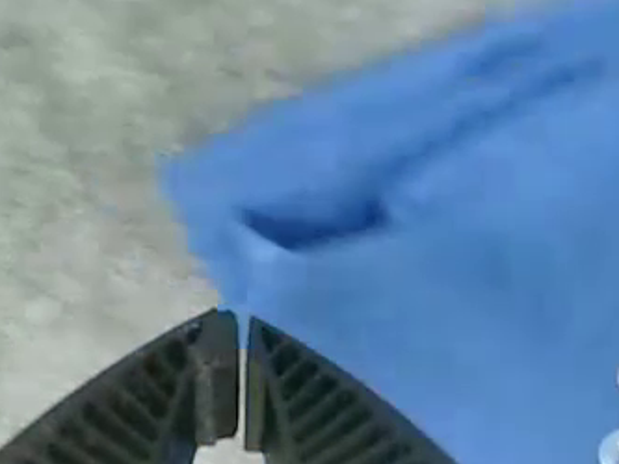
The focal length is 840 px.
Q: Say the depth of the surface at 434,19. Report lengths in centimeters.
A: ~16.8 centimeters
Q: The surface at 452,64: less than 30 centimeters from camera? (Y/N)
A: Y
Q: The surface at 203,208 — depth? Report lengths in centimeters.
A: ~16.8 centimeters
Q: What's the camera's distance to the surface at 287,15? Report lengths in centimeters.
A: ~16.7 centimeters
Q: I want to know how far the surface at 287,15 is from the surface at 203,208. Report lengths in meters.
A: ~0.042 meters
